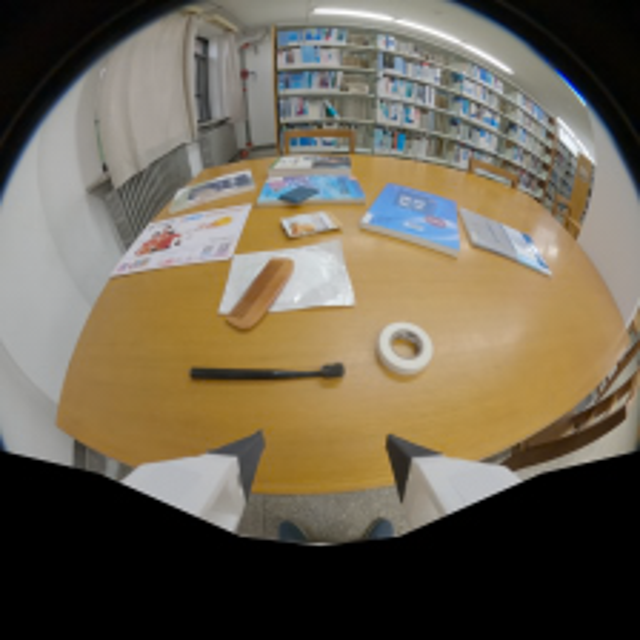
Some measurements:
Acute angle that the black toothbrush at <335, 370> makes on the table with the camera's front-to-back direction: 88°
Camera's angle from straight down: 39°
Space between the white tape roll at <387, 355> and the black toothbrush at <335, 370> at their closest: 42 mm
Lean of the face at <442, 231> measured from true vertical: 89°
